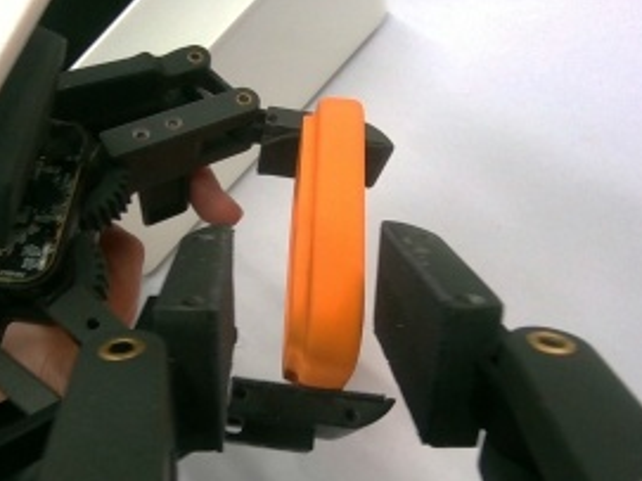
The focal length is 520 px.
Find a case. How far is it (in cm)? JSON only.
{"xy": [325, 231], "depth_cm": 11.1}
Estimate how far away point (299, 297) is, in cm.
11.6
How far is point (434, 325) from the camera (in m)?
0.08
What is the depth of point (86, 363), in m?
0.07
